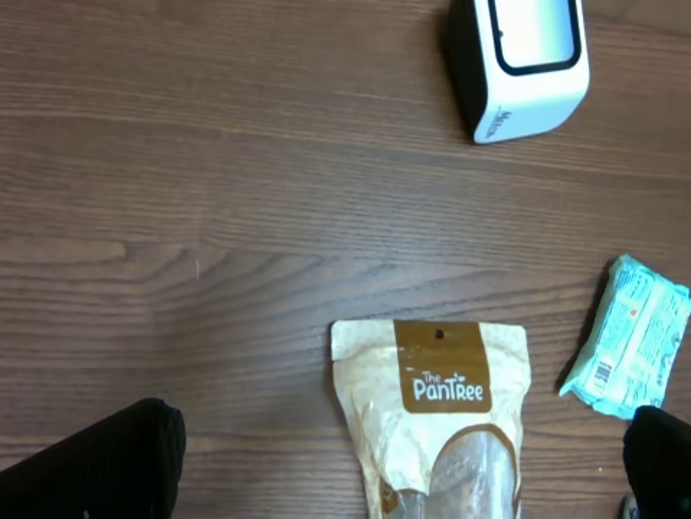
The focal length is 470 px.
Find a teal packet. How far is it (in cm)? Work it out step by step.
Pixel: (621, 372)
Edge pixels: (604, 412), (661, 277)
Apparent size = √((661 - 604)² + (412 - 277)²) = 147 px
True size ≈ 11.8 cm
Depth = focal length × true size / apparent size = 470 × 11.8 / 147 = 37.7 cm
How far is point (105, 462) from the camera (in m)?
0.074
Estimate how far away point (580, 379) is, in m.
0.355
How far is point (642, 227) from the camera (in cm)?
41.7
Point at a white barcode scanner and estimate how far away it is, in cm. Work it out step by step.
Pixel: (516, 43)
Edge pixels: (451, 74), (587, 58)
Apparent size = √((587 - 451)² + (74 - 58)²) = 137 px
True size ≈ 10.5 cm
Depth = focal length × true size / apparent size = 470 × 10.5 / 137 = 36.0 cm
